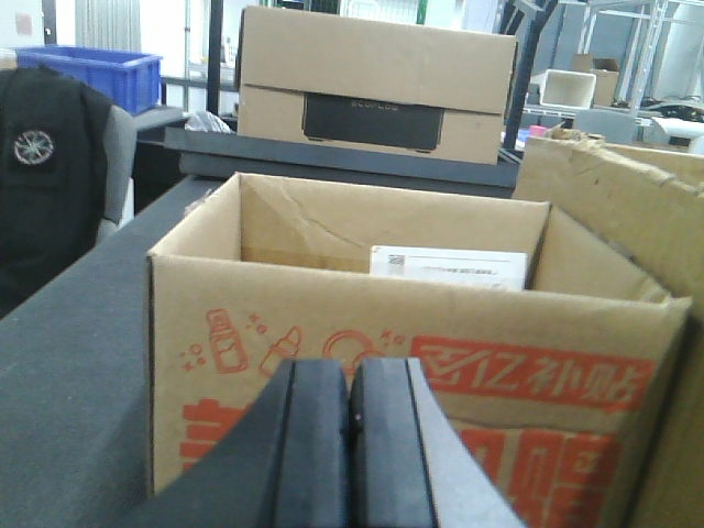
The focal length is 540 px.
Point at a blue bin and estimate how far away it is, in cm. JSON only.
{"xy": [87, 72], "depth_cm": 127.6}
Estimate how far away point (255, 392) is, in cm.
21.4
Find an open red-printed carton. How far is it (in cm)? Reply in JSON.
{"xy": [529, 330], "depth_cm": 20.5}
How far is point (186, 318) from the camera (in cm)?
20.4
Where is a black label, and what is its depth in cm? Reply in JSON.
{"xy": [373, 123], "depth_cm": 93.5}
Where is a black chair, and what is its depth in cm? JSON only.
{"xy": [44, 177], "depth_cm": 95.4}
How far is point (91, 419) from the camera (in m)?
0.343
